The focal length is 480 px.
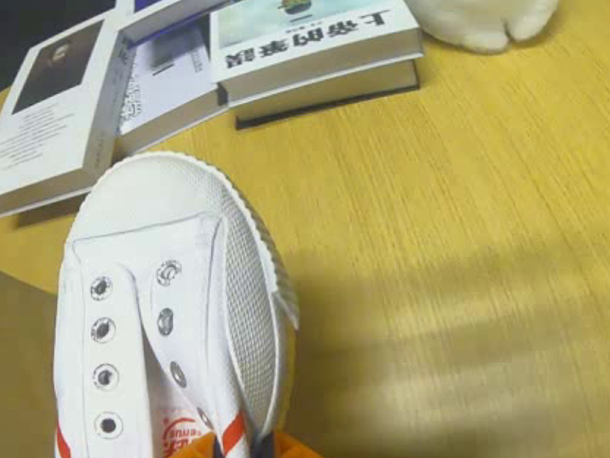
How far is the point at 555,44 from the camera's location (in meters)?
0.36

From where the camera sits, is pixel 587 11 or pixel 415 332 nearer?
pixel 415 332

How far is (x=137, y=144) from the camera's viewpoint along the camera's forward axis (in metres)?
0.46

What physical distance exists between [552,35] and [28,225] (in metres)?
0.58

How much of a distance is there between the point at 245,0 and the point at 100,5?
0.40 meters

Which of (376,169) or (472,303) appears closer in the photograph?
(472,303)

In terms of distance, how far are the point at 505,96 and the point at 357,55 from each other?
0.13 meters

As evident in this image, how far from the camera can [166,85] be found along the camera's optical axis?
455 millimetres

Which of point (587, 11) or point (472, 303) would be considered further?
point (587, 11)

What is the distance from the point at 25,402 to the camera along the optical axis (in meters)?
0.27

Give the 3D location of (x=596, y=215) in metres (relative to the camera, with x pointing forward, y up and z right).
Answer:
(0.292, 0.014, 0.204)

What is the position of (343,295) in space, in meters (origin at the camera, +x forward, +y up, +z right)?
(0.330, -0.053, 0.027)

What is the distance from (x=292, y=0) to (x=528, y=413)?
16.31 inches

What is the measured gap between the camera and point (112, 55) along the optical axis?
460 millimetres

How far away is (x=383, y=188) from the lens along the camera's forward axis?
35.7cm

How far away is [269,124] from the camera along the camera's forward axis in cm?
42.1

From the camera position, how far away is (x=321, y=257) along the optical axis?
347mm
